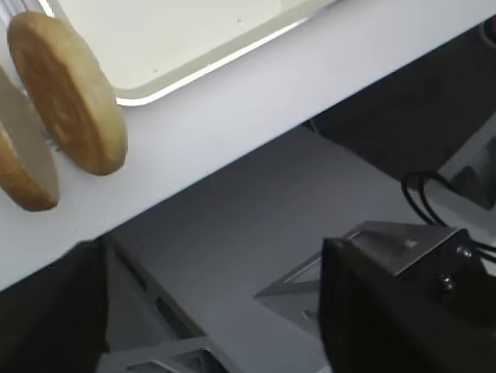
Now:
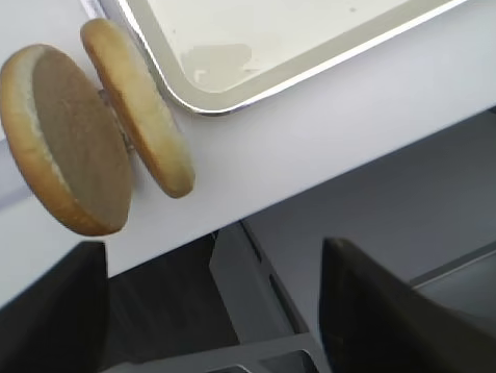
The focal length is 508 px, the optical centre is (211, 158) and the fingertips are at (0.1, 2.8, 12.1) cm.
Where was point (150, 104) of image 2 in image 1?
[95, 75]
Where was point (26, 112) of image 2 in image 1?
out of view
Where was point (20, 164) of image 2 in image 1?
out of view
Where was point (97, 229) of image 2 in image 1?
[39, 200]
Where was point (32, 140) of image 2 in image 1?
out of view
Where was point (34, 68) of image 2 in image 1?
out of view
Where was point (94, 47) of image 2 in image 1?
[33, 30]
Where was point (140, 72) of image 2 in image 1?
[85, 47]
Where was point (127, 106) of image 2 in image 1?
[71, 77]
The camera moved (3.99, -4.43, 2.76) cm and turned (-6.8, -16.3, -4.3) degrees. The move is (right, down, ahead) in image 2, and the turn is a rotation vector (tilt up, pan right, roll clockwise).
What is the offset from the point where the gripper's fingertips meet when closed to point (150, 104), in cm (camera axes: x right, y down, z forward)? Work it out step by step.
Same point in image 1: (95, 75)
Lens distortion: small
Without the rotation = (95, 75) rotated by (6.8, 16.3, 4.3) degrees = (249, 11)
Shift in x = 249 - 150 = 99 px
Pixels from centre = 249 - 211 = 38 px
Depth = (focal length * move right - pixels from centre * move ahead) / shift = (508 * 3.99 - 38 * 2.76) / 99 = (2026.92 - 104.88) / 99 = 1922.04 / 99 = 19.4 cm
Right of the camera = (x - centre x) * depth / focal length = (150 - 211) * 19.4 / 508 = -2.3 cm
Down from the camera = (y - centre y) * depth / focal length = (104 - 158) * 19.4 / 508 = -2.1 cm
From the fingertips = (right, down, depth) - fingertips = (-2.3, -2.1, 19.4) - (0.1, 2.8, 12.1) = (-2.4, -4.9, 7.3) cm
Between the fingers? no
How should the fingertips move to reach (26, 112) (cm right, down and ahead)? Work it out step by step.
Same point in image 1: out of view, so can't triangulate
Depth by eye ≈ 19.6 cm
Right of the camera = (x - centre x) * depth / focal length = (26 - 211) * 19.6 / 508 = -7.1 cm
Down from the camera = (y - centre y) * depth / focal length = (112 - 158) * 19.6 / 508 = -1.8 cm
From the fingertips = (right, down, depth) - fingertips = (-7.1, -1.8, 19.6) - (0.1, 2.8, 12.1) = (-7.2, -4.6, 7.5) cm
Between the fingers? no
